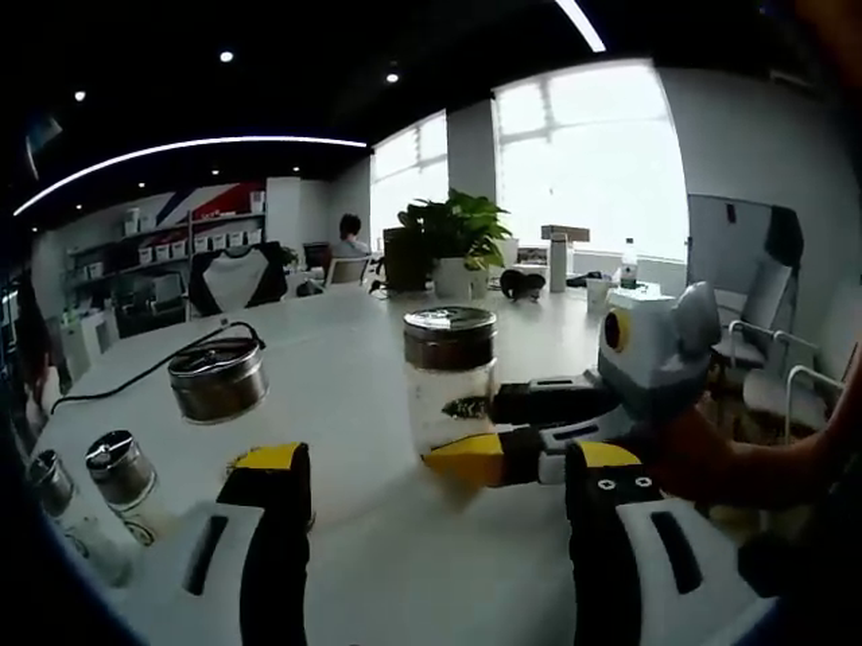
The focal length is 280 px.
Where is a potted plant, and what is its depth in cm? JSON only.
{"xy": [459, 228], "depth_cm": 86.5}
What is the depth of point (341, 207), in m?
4.604
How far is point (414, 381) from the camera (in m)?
0.160
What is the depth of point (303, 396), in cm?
30.7
